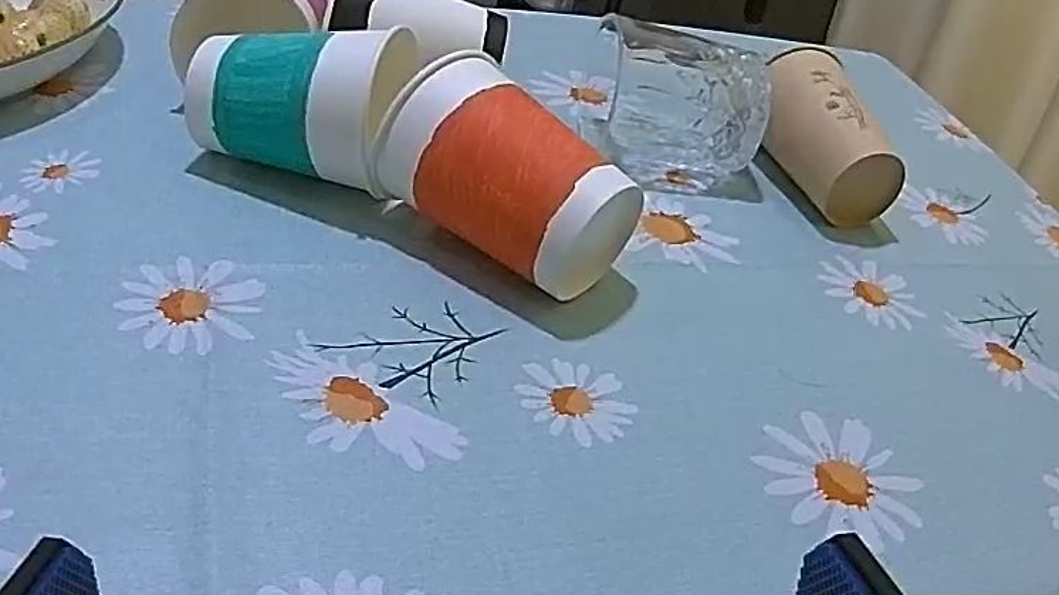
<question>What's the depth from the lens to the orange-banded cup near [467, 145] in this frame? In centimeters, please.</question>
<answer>32.9 centimeters.</answer>
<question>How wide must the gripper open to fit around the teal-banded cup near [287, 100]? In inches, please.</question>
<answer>2.3 inches.</answer>
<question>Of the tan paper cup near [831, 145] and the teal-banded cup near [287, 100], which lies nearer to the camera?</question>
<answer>The teal-banded cup.</answer>
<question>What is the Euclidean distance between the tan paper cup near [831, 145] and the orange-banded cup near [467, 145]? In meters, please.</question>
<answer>0.203 meters.</answer>
